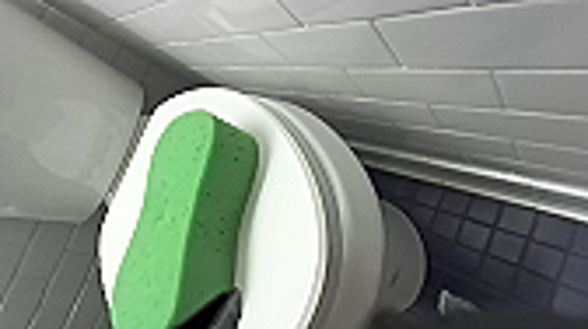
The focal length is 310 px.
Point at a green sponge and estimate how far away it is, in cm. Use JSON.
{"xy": [176, 271], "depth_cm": 26.6}
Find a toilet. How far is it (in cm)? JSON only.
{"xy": [330, 260], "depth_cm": 26.1}
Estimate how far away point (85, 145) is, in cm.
59.6
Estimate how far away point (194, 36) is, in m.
0.47
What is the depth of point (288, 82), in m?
0.49
